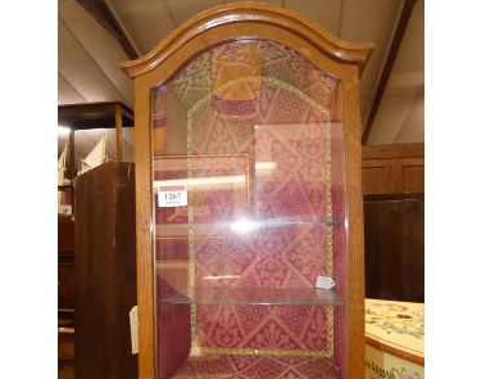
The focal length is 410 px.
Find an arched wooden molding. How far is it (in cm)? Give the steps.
Location: (257, 18)
Endpoints: (121, 64), (372, 44)
Size in pixels = sqrt((372 - 121)^2 + (64 - 44)^2) = 252 px
True size: about 36.3 cm
Depth = focal length * true size / size in pixels = 410 * 36.3 / 252 = 59.1 cm
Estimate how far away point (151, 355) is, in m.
0.61
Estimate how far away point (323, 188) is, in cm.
73.8
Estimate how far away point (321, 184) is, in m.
0.74
